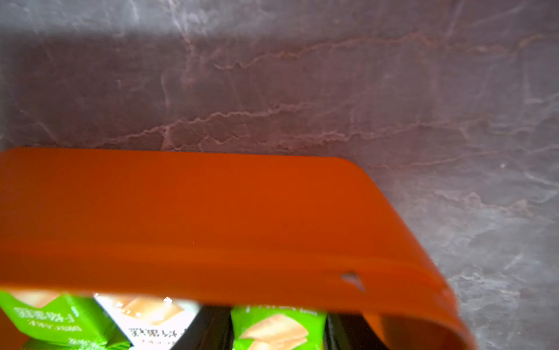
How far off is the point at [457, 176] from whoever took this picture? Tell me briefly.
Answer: Looks like 8.9cm.
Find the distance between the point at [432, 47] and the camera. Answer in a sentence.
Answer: The depth is 6.9cm.
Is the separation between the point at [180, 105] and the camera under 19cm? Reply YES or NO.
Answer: YES
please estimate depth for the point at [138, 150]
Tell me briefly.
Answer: Looks like 8.8cm.
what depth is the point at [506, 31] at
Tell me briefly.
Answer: Close to 6.6cm.
